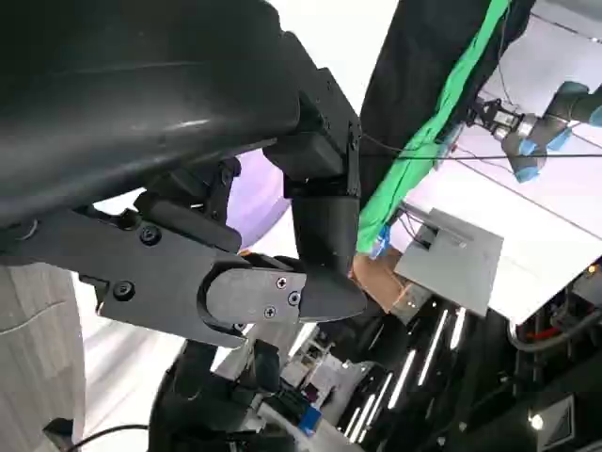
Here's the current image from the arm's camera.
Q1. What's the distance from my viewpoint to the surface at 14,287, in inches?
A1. 41.8 in

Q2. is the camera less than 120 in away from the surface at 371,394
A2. No

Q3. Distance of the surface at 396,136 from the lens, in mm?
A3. 854 mm

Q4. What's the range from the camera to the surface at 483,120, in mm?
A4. 1172 mm

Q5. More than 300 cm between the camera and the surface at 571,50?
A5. No

